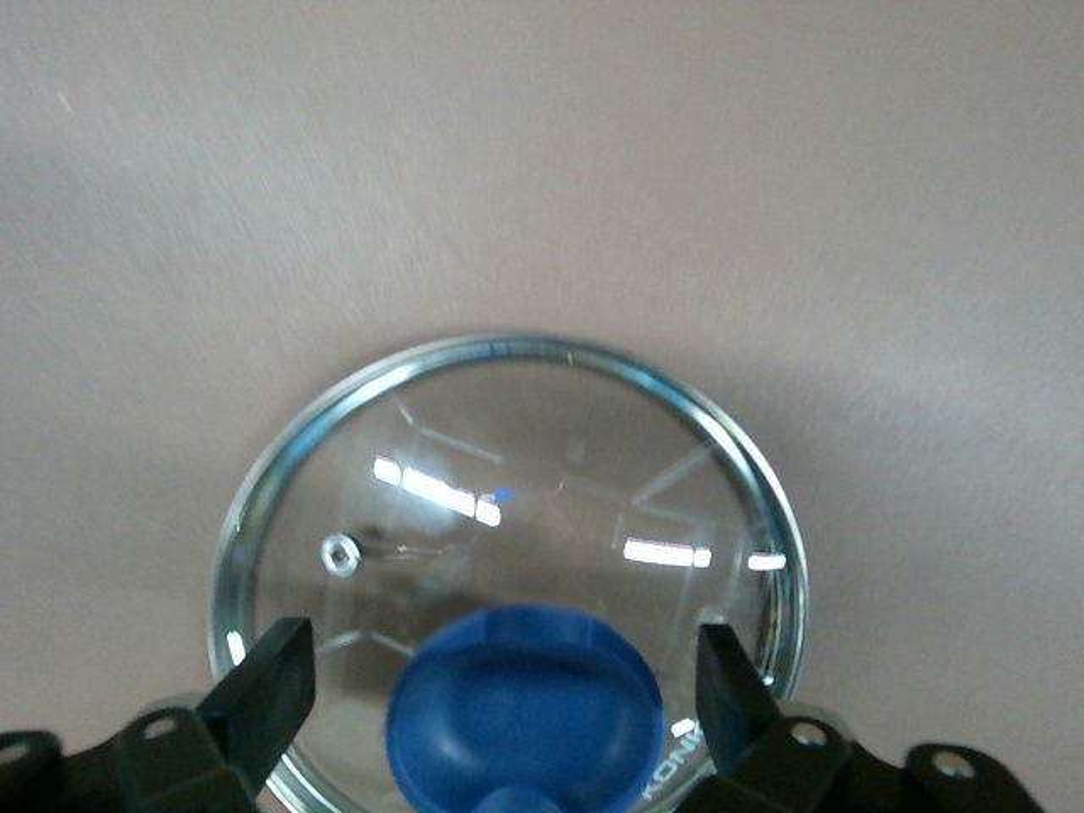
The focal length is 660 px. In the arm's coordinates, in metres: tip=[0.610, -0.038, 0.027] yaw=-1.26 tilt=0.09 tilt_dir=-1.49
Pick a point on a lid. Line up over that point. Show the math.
Lid: pixel (480, 473)
Going straight down, the gripper lands at: (506, 661)
Error right in the image ≈ -0.006 m
Error up in the image ≈ 0.042 m
Image right, in the arm's axes = (cos(yaw), sin(yaw)) = (cos(-1.26), sin(-1.26)) = (0.306, -0.952)
Image up, in the arm's axes = (-sin(yaw), cos(yaw)) = (0.952, 0.306)
Move = error right × image right + error up × image up = -0.006 × (0.306, -0.952) + 0.042 × (0.952, 0.306) = (0.038, 0.019) m
Goal = tip + move = (0.610, -0.038) + (0.038, 0.019) = (0.648, -0.019) m
Length of the move = √(0.038² + 0.019²) = 0.042 m
Lined up before moving (within 0.02 m)? 0.042 ≥ 0.02, so no
